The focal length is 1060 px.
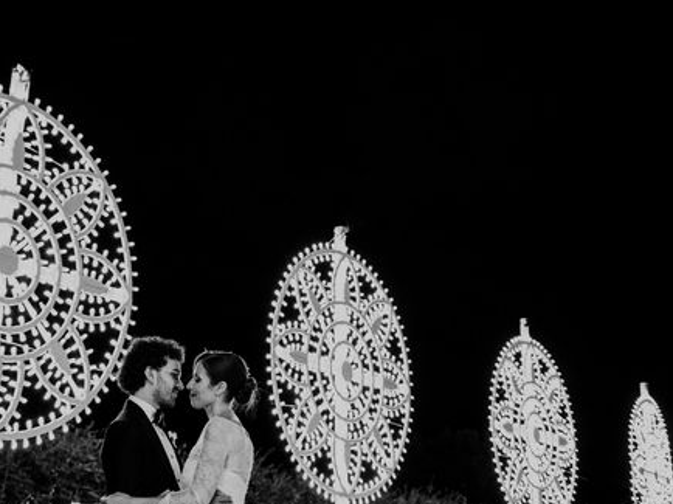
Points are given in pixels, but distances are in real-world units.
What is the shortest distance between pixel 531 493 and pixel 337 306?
4.02 metres

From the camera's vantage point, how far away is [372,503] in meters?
9.90

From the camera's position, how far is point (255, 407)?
5625 mm

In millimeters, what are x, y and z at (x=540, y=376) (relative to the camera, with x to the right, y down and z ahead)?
(2189, 1333, 11506)

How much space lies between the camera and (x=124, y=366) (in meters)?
5.06

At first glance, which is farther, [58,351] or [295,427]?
[295,427]

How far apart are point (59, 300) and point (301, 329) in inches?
114

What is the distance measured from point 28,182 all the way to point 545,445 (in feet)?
24.8

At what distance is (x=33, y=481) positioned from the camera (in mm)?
6520

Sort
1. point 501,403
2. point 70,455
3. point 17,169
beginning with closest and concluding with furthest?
point 17,169, point 70,455, point 501,403

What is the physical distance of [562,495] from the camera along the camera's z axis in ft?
37.3

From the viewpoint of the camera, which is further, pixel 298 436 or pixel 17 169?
pixel 298 436

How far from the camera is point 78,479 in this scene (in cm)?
682

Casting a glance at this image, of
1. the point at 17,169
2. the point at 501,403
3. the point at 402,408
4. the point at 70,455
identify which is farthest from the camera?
the point at 501,403

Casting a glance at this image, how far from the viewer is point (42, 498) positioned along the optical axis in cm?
646

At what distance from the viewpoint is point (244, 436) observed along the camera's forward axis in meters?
5.12

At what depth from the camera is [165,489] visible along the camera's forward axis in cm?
483

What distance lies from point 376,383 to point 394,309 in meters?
0.75

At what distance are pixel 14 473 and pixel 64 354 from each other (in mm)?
1791

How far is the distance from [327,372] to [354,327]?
1.70 ft

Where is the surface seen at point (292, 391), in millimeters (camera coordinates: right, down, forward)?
(-312, 984, 7458)

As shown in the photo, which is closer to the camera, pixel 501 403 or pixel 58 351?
pixel 58 351

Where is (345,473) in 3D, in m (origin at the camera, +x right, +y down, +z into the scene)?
(0.06, 1.58, 7.55)
